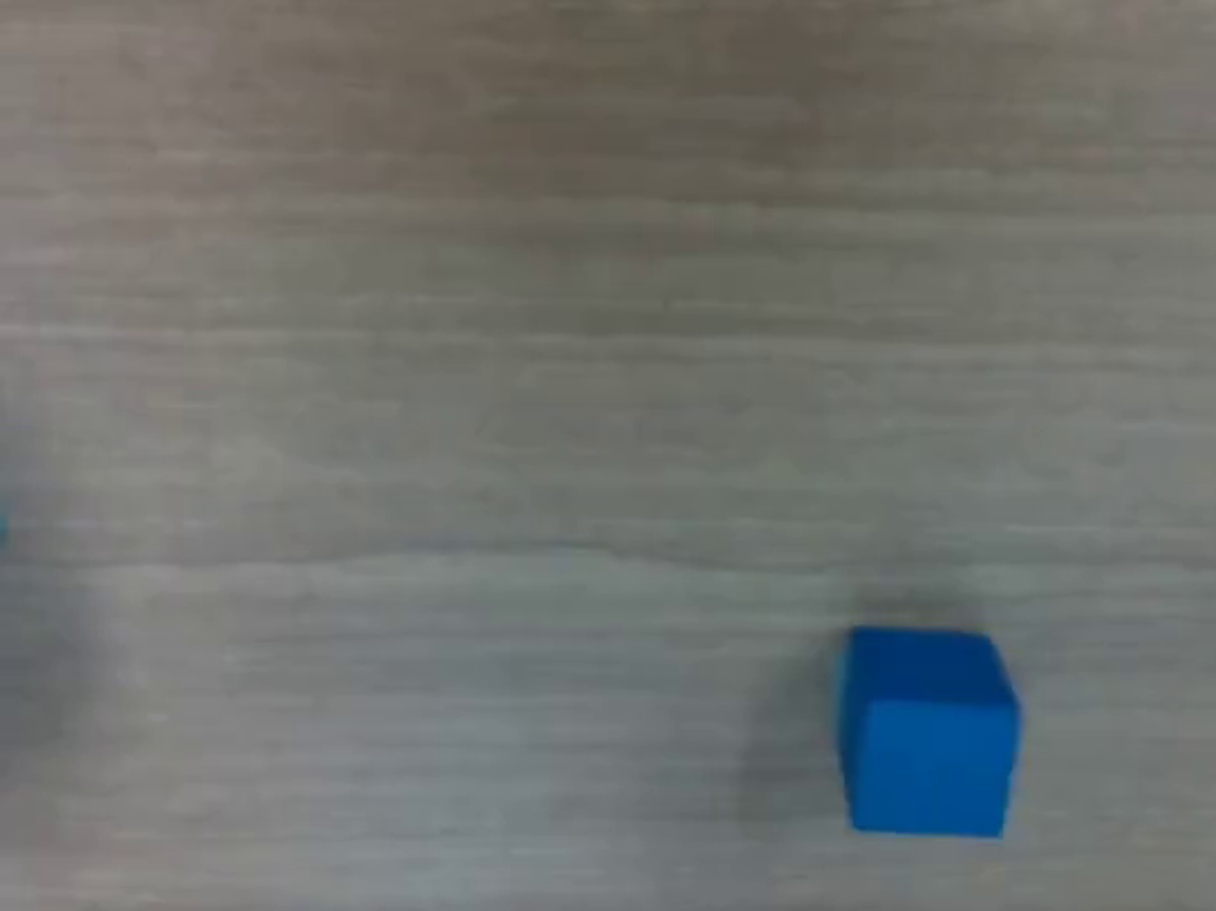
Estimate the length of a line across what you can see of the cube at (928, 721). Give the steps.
Physical size ≈ 3.5 cm
Endpoints: (922, 834), (934, 631)
Size in pixels = √((934 − 922)² + (834 − 631)²) = 203 px
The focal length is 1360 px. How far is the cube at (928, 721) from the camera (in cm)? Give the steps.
Distance = focal length × physical size ÷ size in pixels = 1360 × 3.5 ÷ 203 = 23.4 cm
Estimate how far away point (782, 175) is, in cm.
20.8
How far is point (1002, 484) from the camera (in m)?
0.229
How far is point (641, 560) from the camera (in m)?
0.235
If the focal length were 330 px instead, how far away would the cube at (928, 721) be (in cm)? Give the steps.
Distance = focal length × physical size ÷ size in pixels = 330 × 3.5 ÷ 203 = 5.7 cm
